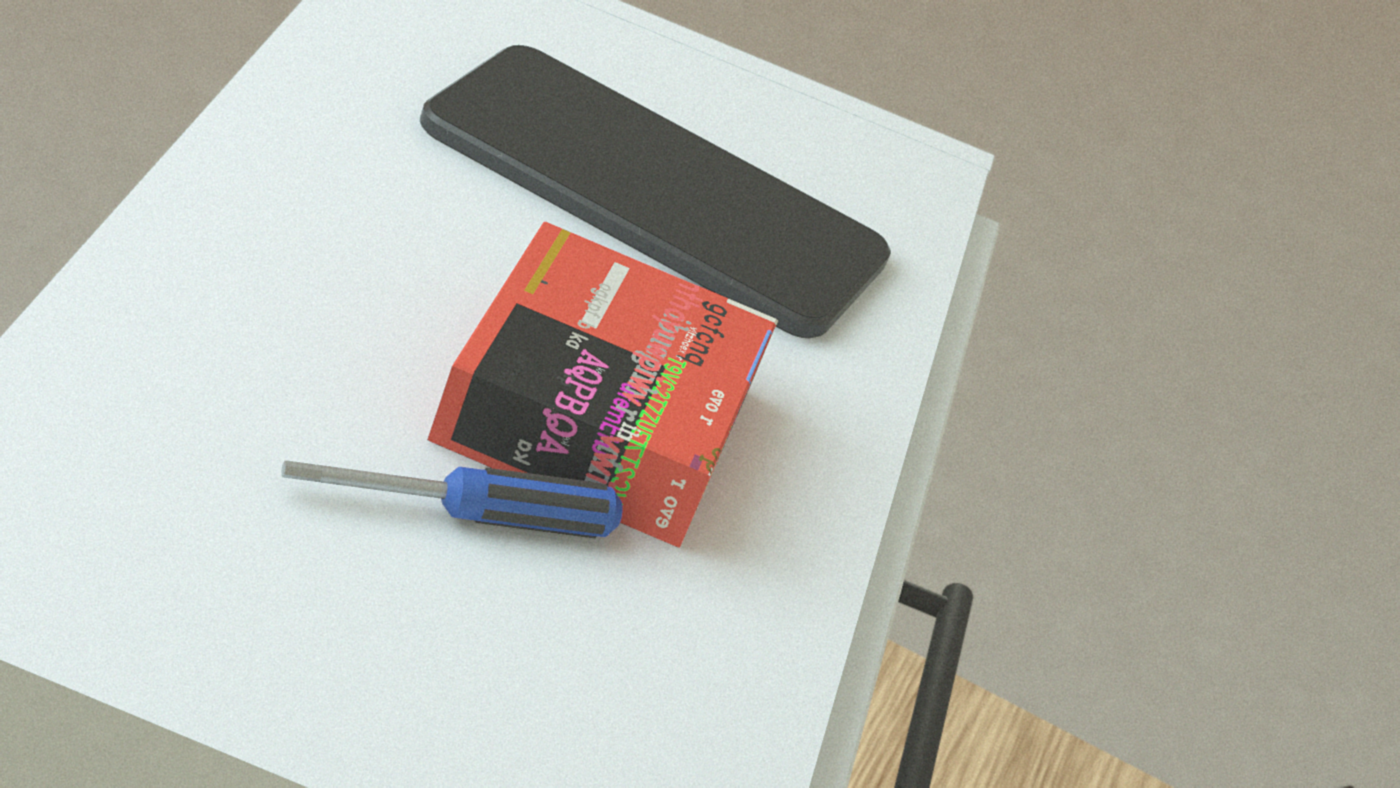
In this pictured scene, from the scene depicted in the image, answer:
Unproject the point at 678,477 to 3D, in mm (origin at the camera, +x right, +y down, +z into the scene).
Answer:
(-6, 23, 716)

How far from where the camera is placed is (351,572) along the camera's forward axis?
26.65 inches

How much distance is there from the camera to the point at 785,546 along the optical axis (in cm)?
74.5

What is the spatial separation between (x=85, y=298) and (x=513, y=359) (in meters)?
0.12

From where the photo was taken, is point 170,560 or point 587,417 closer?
point 170,560

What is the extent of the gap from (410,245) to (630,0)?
306.7 cm

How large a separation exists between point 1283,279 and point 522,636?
3248mm

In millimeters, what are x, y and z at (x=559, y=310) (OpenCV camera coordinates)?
(-40, -24, 751)

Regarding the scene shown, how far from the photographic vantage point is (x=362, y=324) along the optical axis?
2.507 ft

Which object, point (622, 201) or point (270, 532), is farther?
point (622, 201)

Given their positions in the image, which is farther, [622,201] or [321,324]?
[622,201]

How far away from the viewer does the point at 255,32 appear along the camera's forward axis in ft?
11.20

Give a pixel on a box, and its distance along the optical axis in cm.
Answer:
(604,378), 73.2 cm

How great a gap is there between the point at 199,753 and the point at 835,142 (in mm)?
410

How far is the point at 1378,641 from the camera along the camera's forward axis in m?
3.13

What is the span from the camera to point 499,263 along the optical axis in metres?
0.81

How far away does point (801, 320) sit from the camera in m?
0.83

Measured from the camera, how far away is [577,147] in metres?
0.87
